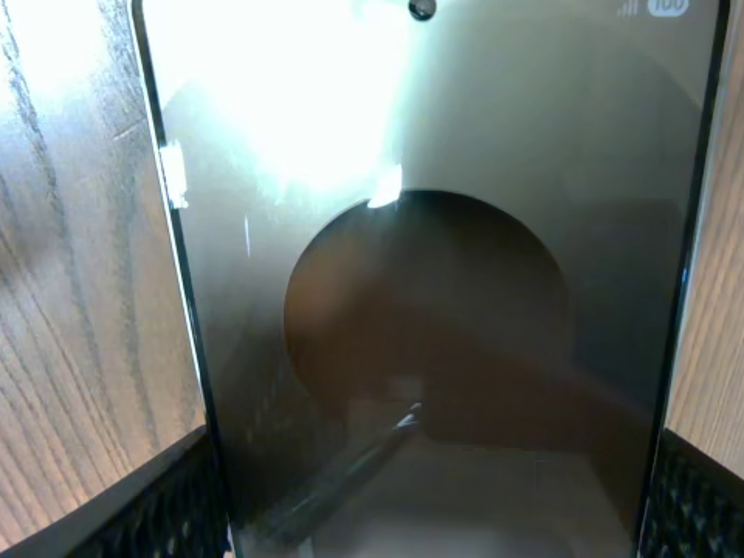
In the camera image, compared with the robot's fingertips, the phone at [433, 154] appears higher.
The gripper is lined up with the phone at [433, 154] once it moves 1 mm left and 55 mm up.
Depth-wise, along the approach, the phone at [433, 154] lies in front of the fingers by 9 mm.
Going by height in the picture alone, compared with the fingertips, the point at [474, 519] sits lower.
